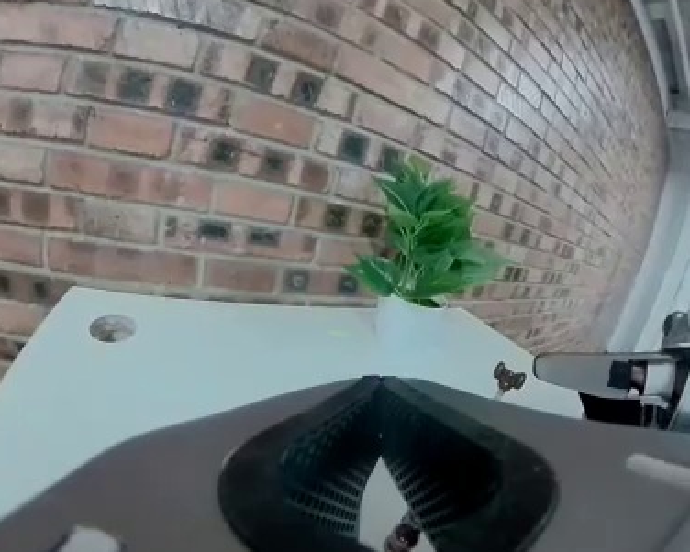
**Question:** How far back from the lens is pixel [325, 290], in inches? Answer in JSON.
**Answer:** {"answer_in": 19.9}

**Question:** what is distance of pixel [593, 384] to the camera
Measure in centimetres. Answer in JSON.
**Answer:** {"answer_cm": 14.6}

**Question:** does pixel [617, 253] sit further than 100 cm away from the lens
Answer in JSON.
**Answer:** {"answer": true}

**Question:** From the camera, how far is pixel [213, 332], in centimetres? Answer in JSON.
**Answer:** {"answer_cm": 36.1}

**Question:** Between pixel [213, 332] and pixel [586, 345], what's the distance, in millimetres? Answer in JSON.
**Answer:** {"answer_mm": 2414}

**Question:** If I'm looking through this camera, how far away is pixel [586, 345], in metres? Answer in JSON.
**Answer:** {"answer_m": 1.643}

